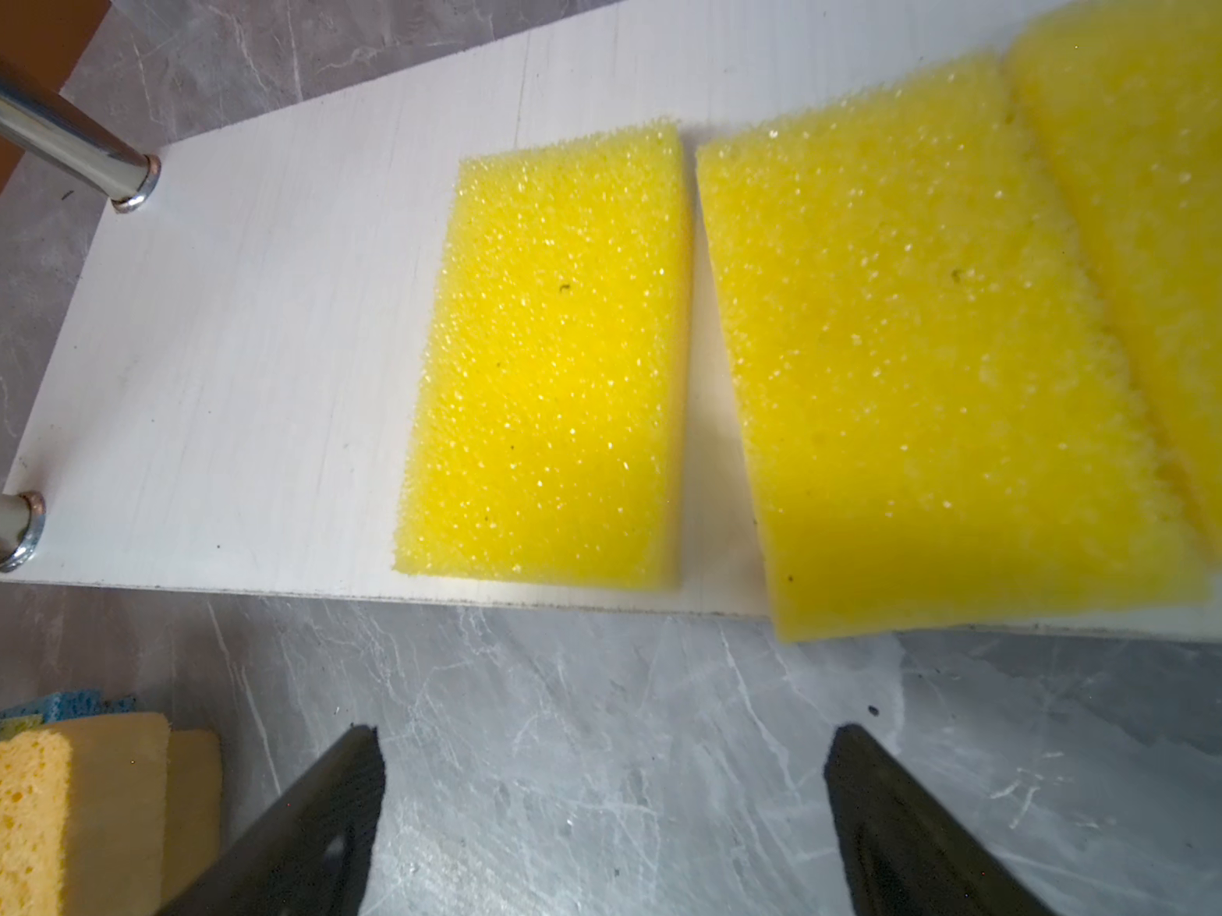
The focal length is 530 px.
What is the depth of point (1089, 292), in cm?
10.0
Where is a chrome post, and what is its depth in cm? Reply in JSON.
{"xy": [8, 111], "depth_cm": 21.4}
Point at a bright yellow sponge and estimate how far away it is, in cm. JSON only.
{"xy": [954, 459], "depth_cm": 10.0}
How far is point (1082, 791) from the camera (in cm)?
14.5
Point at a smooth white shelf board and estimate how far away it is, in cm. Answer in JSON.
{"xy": [216, 436], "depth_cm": 19.3}
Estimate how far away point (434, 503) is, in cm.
13.2
